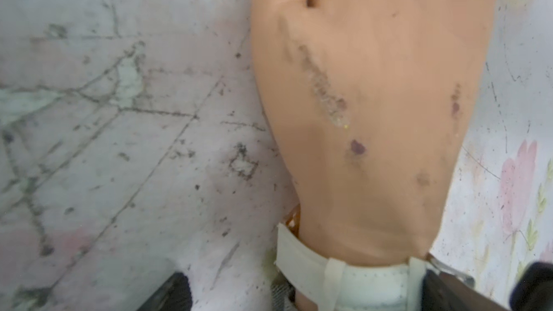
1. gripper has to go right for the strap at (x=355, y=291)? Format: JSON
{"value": true}
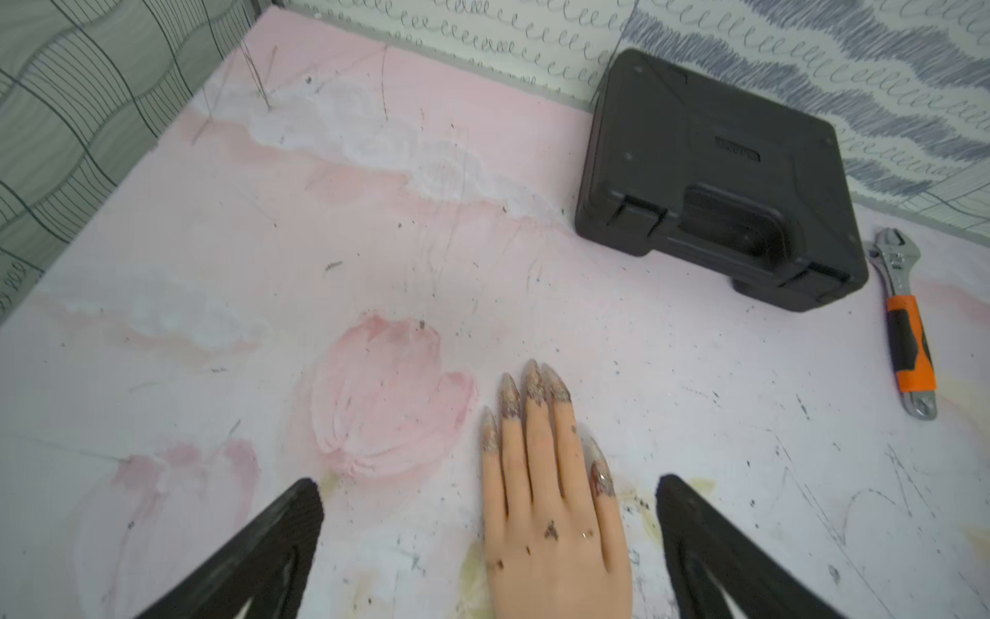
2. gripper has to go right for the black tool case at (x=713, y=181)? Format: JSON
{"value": true}
